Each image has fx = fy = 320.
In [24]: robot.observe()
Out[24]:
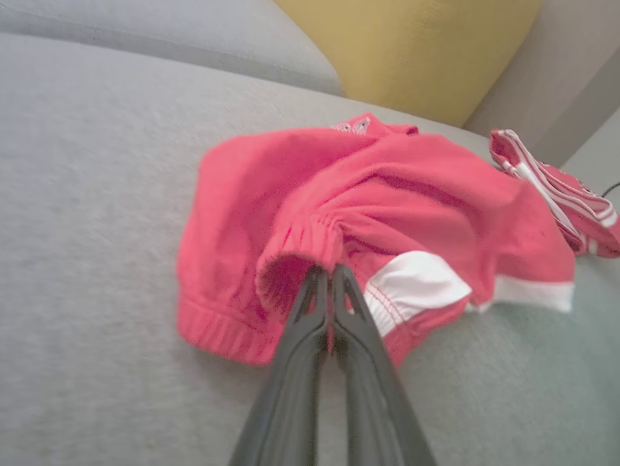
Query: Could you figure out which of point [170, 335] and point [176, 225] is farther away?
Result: Point [176, 225]
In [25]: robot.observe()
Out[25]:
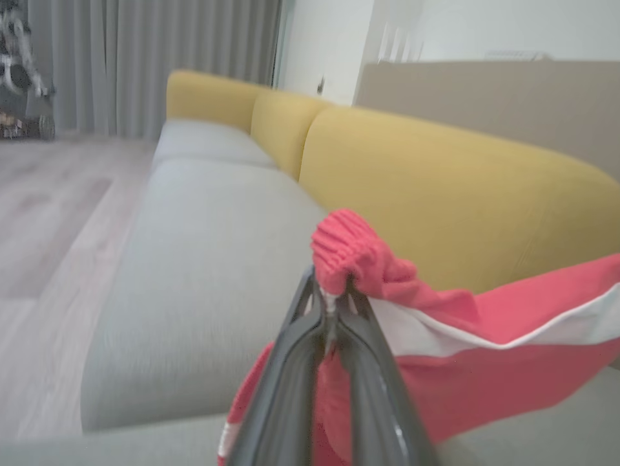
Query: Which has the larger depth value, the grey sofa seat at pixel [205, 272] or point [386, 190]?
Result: Point [386, 190]
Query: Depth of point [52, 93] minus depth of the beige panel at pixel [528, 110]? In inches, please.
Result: 66.8 inches
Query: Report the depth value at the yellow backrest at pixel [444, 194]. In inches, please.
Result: 25.0 inches
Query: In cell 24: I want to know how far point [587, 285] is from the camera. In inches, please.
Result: 11.9 inches
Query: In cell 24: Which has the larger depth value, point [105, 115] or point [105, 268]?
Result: Point [105, 115]
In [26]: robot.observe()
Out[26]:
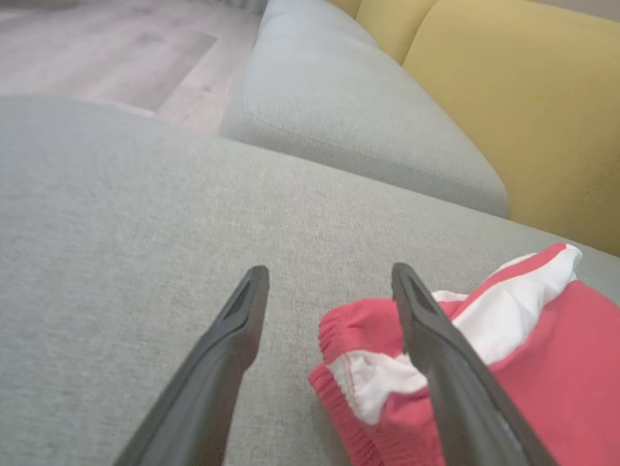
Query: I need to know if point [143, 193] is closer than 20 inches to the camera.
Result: Yes
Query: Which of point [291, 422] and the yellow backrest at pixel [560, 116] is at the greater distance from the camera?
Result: The yellow backrest at pixel [560, 116]
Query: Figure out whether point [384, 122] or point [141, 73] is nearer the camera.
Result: Point [384, 122]
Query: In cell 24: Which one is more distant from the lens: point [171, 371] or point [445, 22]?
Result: Point [445, 22]
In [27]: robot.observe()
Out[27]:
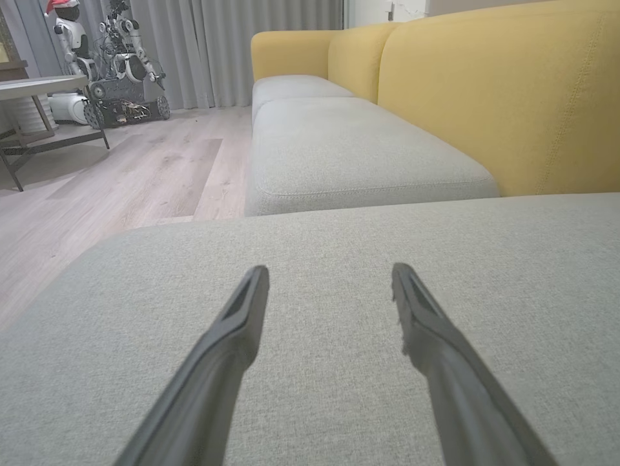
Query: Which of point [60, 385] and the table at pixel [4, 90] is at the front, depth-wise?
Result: Point [60, 385]
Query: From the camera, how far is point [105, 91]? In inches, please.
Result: 108.3 inches
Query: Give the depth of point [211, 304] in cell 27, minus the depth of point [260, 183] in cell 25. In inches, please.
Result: -32.1 inches
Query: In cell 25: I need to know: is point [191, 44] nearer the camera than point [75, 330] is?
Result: No
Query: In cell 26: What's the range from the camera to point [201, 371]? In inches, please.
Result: 2.6 inches
